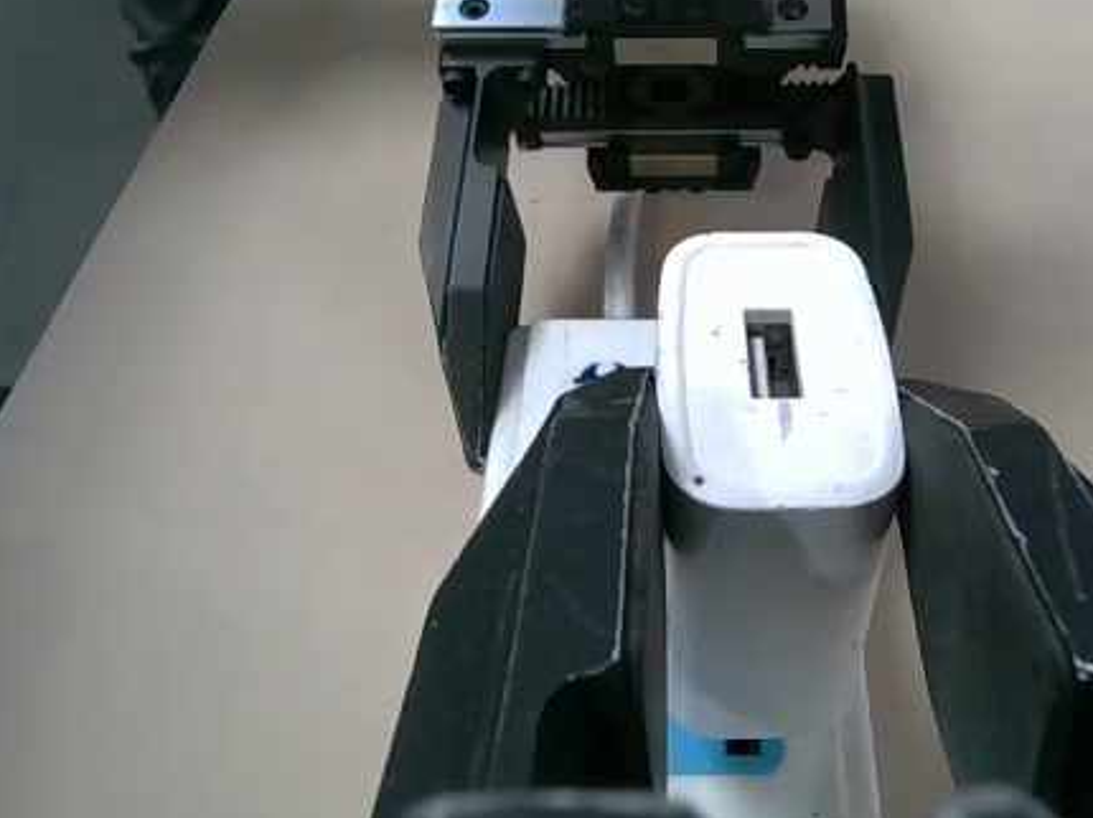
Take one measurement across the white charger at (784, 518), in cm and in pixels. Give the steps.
True size: about 5.6 cm
Opposite edges: (772, 234), (793, 732)
Apparent size = sqrt((793 - 772)^2 + (732 - 234)^2) = 498 px
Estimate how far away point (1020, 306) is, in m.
0.219
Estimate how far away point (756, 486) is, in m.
0.087
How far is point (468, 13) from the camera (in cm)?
18.3
